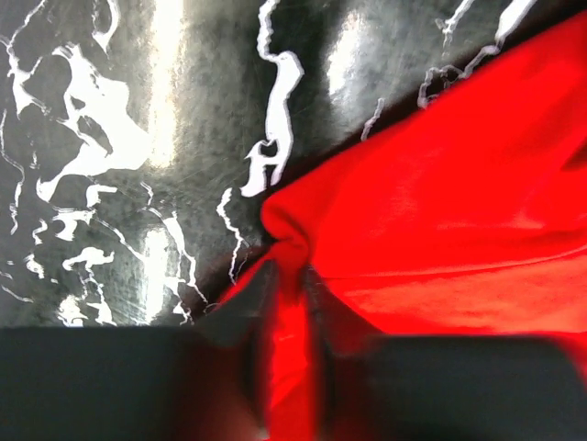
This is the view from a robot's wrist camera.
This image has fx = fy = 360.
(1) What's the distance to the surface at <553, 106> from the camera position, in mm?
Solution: Approx. 112 millimeters.
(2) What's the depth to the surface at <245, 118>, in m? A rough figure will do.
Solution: Approx. 0.12 meters.
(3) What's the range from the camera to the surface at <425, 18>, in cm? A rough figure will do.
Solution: Approx. 10 centimeters.
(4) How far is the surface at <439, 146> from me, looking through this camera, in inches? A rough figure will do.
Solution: Approx. 5 inches.
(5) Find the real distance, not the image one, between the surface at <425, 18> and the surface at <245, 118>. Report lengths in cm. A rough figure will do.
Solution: Approx. 6 centimeters.
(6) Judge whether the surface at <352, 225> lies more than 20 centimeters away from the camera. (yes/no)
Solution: No.
